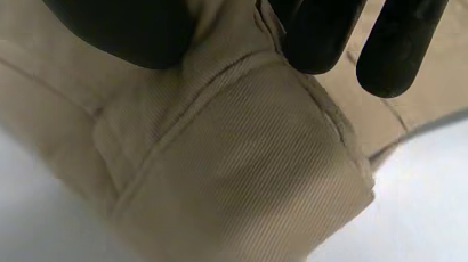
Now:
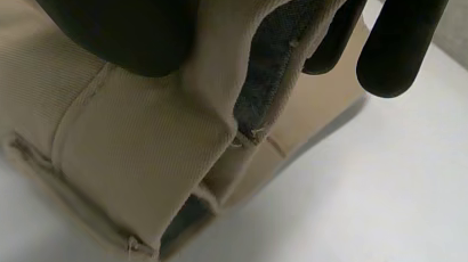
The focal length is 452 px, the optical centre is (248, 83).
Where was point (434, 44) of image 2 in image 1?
out of view
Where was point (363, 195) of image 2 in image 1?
hidden
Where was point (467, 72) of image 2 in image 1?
out of view
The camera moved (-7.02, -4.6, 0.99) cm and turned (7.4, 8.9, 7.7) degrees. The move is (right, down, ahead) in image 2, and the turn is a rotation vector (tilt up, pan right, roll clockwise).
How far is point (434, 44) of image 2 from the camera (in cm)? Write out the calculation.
Same point in image 1: out of view, so can't triangulate
Estimated depth ≈ 67.8 cm
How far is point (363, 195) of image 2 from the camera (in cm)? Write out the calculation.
Same point in image 1: hidden, so can't triangulate
Estimated depth ≈ 25.1 cm
